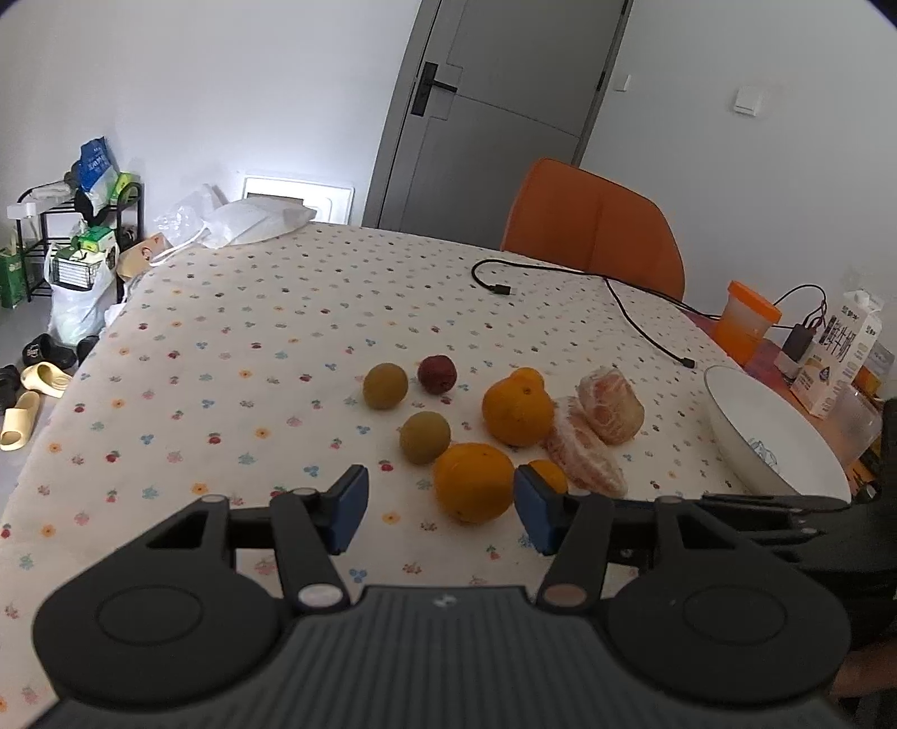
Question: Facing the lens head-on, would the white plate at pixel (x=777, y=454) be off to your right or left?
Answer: Left

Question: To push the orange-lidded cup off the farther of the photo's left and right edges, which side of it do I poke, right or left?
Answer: Right

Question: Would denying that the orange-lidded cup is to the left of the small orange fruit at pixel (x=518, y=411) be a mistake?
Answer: No

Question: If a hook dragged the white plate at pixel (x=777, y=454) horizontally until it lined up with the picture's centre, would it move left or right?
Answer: Left

